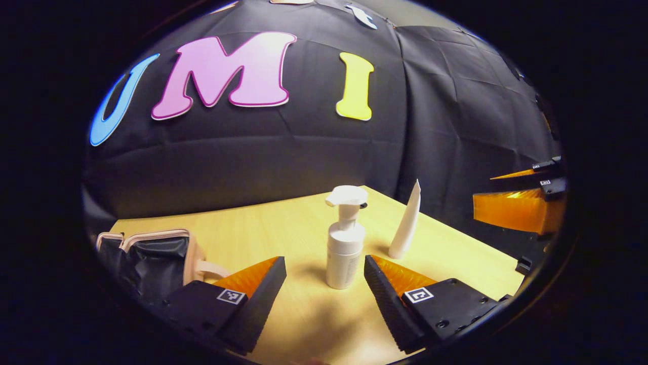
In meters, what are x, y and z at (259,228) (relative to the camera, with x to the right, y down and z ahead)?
(-0.168, 0.119, 0.368)

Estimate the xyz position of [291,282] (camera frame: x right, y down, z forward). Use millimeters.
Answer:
(-60, 181, 223)

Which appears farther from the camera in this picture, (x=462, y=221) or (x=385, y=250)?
(x=462, y=221)

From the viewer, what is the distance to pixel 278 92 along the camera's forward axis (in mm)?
353

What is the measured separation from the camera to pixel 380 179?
687 mm

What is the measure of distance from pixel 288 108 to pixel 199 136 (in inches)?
10.11

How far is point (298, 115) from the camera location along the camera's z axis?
0.416 metres

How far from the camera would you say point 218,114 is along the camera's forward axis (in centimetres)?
30.9

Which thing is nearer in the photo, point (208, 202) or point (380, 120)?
point (208, 202)

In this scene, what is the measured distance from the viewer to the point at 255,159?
0.420 metres

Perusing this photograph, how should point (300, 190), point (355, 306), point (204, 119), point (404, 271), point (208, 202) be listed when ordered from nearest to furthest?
point (404, 271)
point (355, 306)
point (204, 119)
point (208, 202)
point (300, 190)

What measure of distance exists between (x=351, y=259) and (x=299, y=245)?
17.2 centimetres

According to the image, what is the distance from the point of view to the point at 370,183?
67.0cm

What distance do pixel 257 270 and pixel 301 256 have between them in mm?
205

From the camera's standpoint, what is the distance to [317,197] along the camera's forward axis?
1.806ft

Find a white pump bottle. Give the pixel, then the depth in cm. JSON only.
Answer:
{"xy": [345, 238], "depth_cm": 16.6}

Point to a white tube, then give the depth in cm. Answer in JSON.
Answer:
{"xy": [406, 222], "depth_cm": 24.9}

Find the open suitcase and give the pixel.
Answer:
(152, 258)

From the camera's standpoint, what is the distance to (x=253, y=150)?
405mm

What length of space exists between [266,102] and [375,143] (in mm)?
421

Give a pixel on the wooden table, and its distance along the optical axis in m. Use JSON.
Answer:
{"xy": [263, 238], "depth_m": 0.333}
